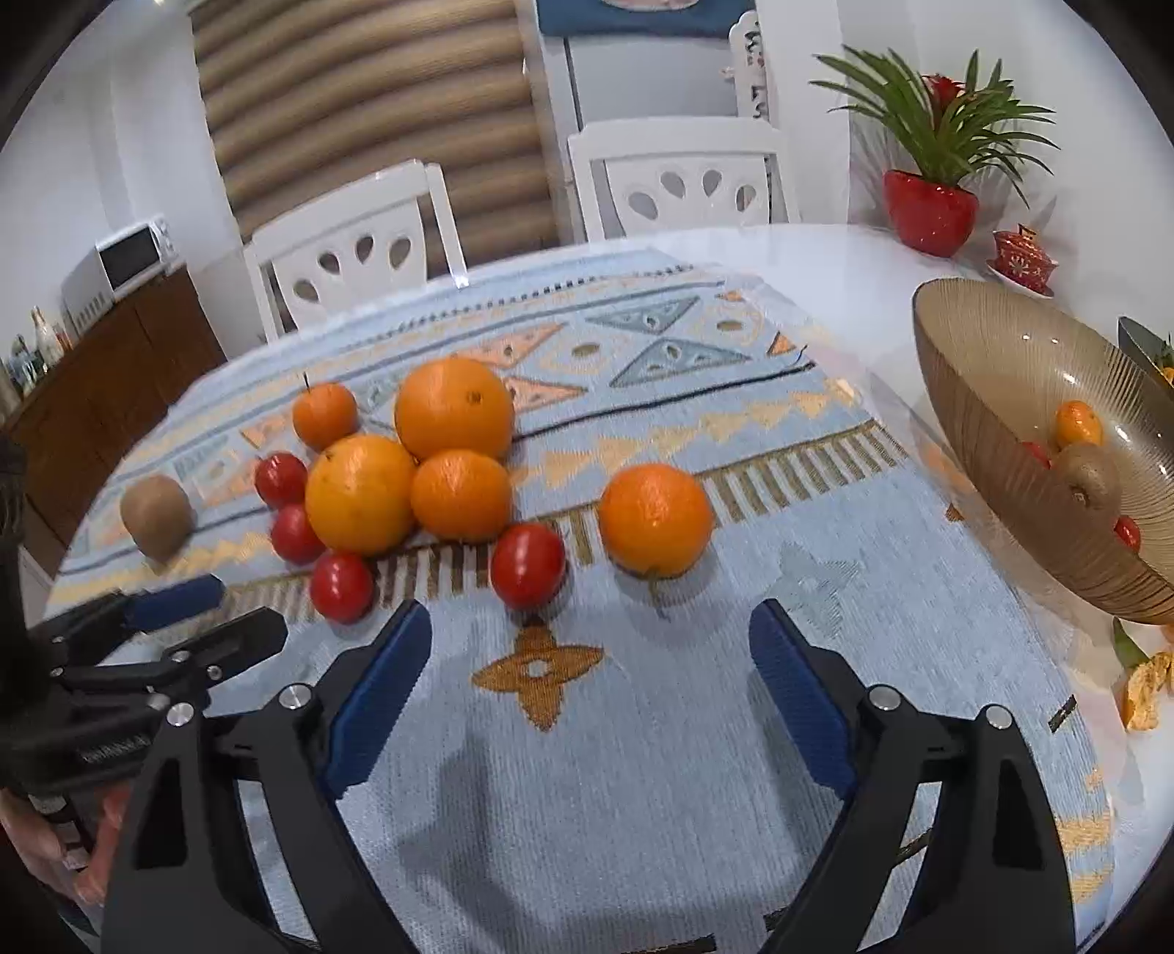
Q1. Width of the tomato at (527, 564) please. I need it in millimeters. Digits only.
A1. 26

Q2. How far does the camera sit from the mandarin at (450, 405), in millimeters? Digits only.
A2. 189

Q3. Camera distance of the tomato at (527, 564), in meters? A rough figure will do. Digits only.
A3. 0.15

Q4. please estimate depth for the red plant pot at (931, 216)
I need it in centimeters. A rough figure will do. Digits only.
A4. 40

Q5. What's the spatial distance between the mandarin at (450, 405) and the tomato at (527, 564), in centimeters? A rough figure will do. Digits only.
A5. 8

